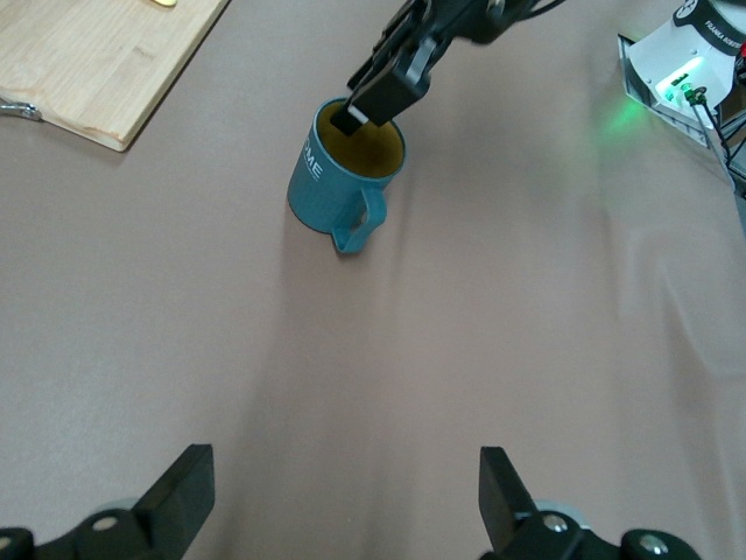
Which way does the cutting board near <94, 63> need to move, left or right, to be horizontally centred in the photo?
right
Is the cup to the left or right of the gripper in the image?
left
Image-space vertical direction needed to move the cup onto the cutting board near <94, 63>: up or down?
up
